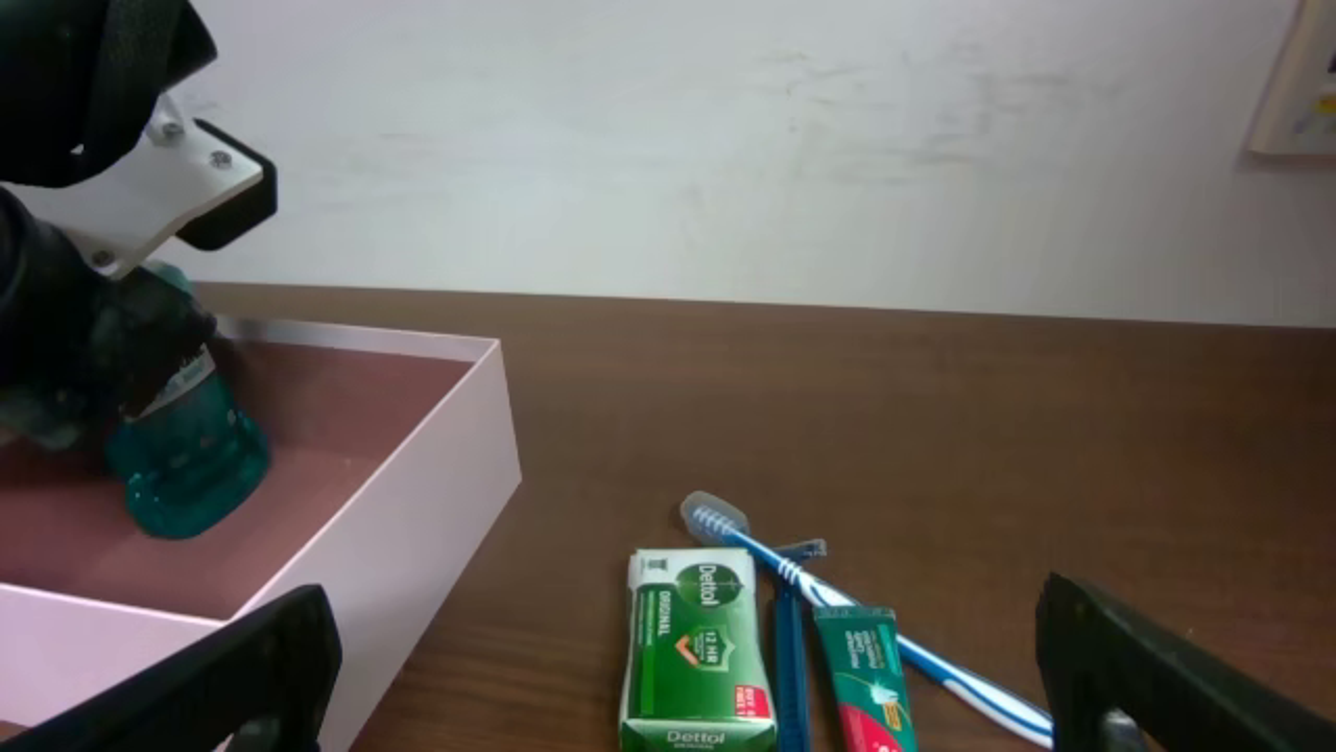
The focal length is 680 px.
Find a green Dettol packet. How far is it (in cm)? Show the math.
Position in the image: (698, 707)
Edges: (631, 650), (758, 650)
Apparent size = 758 - 631 = 127 px
Actual size ≈ 4.8 cm
Distance from the camera = focal length * actual size / apparent size = 680 * 4.8 / 127 = 25.7 cm
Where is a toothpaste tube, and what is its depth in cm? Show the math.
Position in the image: (856, 627)
Edges: (833, 685), (903, 673)
Apparent size = sqrt((903 - 833)^2 + (685 - 673)^2) = 71 px
Actual size ≈ 2.7 cm
Distance from the camera = focal length * actual size / apparent size = 680 * 2.7 / 71 = 25.9 cm
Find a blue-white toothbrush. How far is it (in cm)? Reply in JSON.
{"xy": [717, 523], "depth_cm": 33.3}
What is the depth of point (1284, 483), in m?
0.390
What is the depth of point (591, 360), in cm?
53.4
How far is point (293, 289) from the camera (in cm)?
67.3
